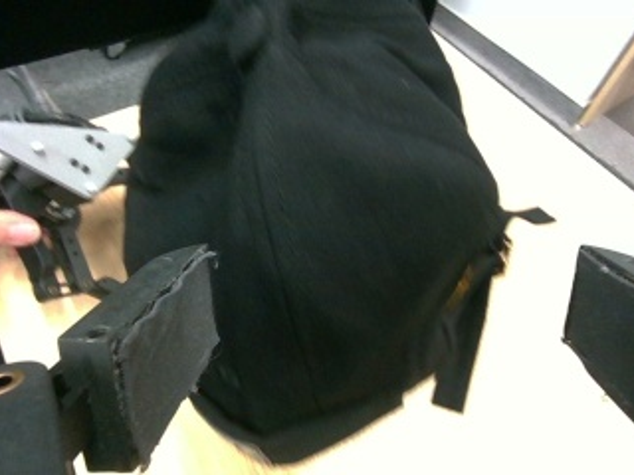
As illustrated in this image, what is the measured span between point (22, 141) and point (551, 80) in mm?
1578

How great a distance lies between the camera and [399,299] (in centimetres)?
13.3

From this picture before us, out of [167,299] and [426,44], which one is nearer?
[167,299]

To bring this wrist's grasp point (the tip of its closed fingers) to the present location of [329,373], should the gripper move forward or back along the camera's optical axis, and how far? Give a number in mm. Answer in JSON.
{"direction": "forward", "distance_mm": 24}

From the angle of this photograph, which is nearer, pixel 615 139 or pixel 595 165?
pixel 595 165

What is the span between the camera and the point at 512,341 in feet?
1.17

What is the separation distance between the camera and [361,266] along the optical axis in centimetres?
12.5

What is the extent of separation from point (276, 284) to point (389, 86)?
0.239 ft

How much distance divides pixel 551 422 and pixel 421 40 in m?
0.30

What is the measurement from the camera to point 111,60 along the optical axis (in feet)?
4.89

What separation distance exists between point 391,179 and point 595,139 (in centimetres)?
159.9

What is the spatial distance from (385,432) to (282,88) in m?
0.28

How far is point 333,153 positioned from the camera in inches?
4.69

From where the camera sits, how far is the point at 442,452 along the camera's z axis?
1.010 ft

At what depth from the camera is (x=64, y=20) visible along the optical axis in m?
1.30

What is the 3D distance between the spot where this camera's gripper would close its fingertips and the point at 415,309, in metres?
0.04

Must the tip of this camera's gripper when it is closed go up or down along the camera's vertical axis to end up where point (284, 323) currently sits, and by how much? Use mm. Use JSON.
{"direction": "down", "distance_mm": 18}

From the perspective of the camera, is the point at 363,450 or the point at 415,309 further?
the point at 363,450

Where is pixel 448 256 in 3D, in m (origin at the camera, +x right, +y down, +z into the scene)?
(0.043, 0.006, 0.138)

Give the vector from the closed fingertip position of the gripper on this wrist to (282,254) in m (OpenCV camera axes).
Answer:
(-0.028, -0.002, 0.006)

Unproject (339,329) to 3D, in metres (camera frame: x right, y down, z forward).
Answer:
(0.007, 0.027, 0.127)

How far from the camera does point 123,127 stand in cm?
48.1

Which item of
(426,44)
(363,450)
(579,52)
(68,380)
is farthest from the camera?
(579,52)

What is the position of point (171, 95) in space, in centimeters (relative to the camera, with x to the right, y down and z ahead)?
(-5.4, -5.3, 16.5)

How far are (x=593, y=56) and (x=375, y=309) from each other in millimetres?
1525

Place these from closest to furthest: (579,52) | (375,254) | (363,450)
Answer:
(375,254), (363,450), (579,52)

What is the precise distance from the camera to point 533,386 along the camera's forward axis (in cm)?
33.4
